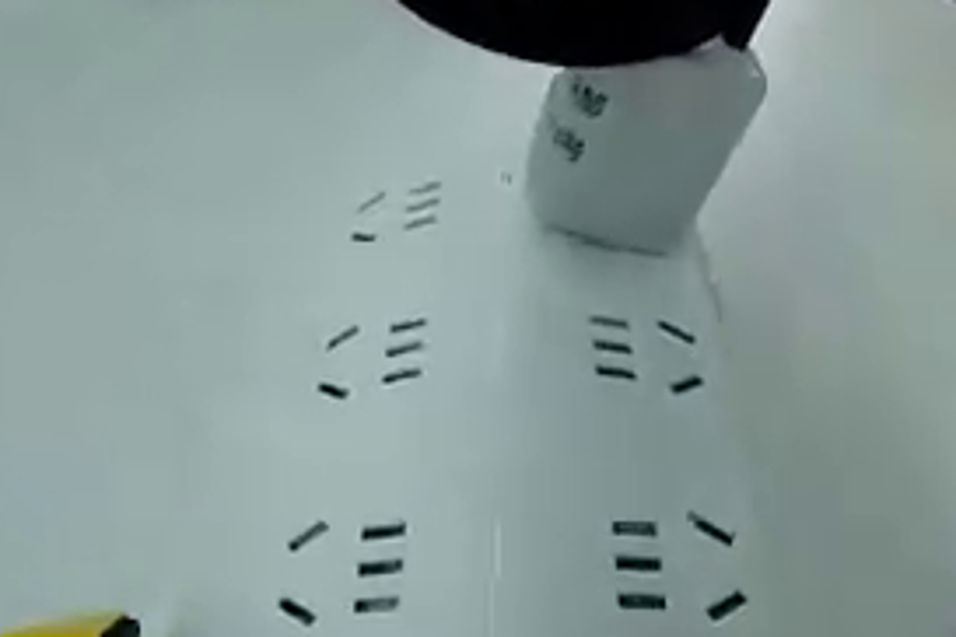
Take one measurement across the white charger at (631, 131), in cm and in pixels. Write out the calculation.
Actual size ≈ 4.0 cm
Endpoints: (545, 103), (725, 163)
Size in pixels = √((725 - 545)² + (163 - 103)²) = 190 px
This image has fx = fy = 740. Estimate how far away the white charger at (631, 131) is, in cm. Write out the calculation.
Distance = focal length · actual size / size in pixels = 740 · 4.0 / 190 = 15.6 cm
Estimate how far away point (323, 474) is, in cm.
12.5
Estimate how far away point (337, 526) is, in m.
0.116
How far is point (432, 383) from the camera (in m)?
0.137
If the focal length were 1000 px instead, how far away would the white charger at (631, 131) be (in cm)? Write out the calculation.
Distance = focal length · actual size / size in pixels = 1000 · 4.0 / 190 = 21.1 cm
